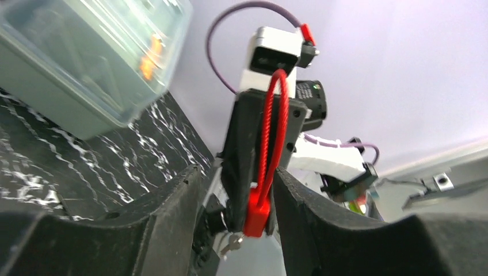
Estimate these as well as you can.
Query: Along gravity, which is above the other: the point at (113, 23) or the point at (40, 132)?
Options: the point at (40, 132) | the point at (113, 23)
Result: the point at (113, 23)
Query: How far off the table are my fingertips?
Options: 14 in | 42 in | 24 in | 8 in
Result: 14 in
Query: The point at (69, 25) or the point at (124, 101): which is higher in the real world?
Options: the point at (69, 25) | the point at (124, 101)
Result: the point at (69, 25)
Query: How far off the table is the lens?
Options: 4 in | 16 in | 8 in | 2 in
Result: 16 in
